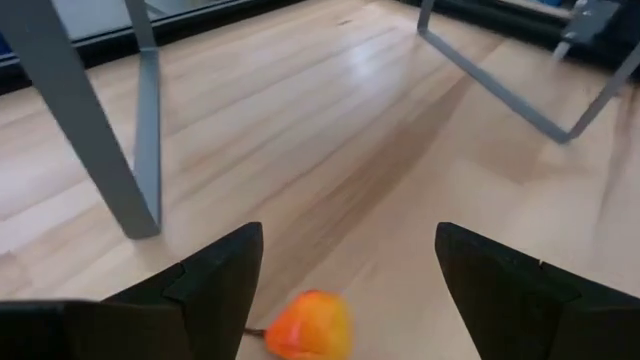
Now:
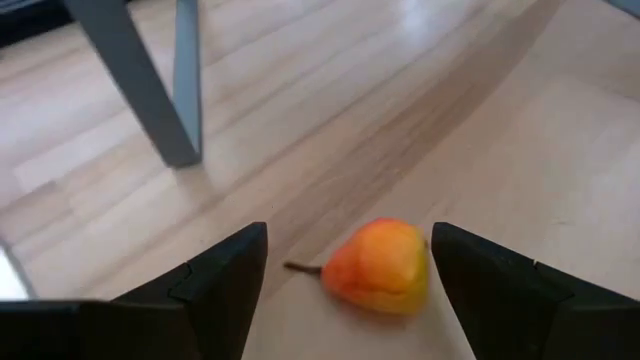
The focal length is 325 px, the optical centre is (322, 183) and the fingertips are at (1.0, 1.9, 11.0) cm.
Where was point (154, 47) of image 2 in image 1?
[115, 117]
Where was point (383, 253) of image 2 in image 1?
[311, 321]
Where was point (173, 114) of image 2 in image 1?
[133, 185]
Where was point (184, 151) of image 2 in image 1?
[144, 222]
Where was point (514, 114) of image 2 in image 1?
[427, 189]
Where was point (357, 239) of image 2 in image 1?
[291, 309]
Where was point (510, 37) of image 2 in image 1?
[428, 120]
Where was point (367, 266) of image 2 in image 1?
[299, 332]
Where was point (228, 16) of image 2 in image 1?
[190, 88]
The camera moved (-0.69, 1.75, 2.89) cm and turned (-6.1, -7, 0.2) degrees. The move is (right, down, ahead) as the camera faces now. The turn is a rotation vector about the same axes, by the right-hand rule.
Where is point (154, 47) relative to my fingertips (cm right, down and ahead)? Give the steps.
Same point in image 1: (115, 117)
Lens distortion: small
With the camera's turn undone = (115, 117) rotated by (6.1, 7, -0.2) degrees = (162, 86)
Shift in y = 86 − 47 = 39 px
Pixels from centre = 86 − 183 = -97 px
Depth = (focal length × move down − pixels from centre × move ahead) / shift = (325 × 1.75 − (-97) × 2.89) / 39 = (568.75 − (-280.33)) / 39 = 849.08 / 39 = 21.8 cm
Right of the camera ≈ -11.4 cm
Down from the camera ≈ -9.2 cm
From the fingertips = (right, down, depth) − fingertips = (-11.4, -9.2, 21.8) − (1.0, 1.9, 11.0) = (-12.4, -11.1, 10.8) cm
Between the fingers? no
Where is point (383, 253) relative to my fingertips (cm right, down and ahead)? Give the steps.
Same point in image 1: (311, 321)
Lens distortion: small
With the camera's turn undone = (311, 321) rotated by (6.1, 7, -0.2) degrees = (351, 282)
Shift in x = 351 − 383 = -32 px
Pixels from centre = 351 − 322 = 29 px
Depth = (focal length × move right − pixels from centre × move ahead) / shift = (325 × (-0.69) − 29 × 2.89) / (-32) = (-224.25 − 83.81) / (-32) = -308.06 / (-32) = 9.6 cm
Right of the camera = (x − centre x) × depth / focal length = (383 − 322) × 9.6 / 325 = 1.8 cm
Down from the camera = (y − centre y) × depth / focal length = (253 − 183) × 9.6 / 325 = 2.1 cm
From the fingertips = (right, down, depth) − fingertips = (1.8, 2.1, 9.6) − (1.0, 1.9, 11.0) = (0.8, 0.2, -1.4) cm
Between the fingers? yes
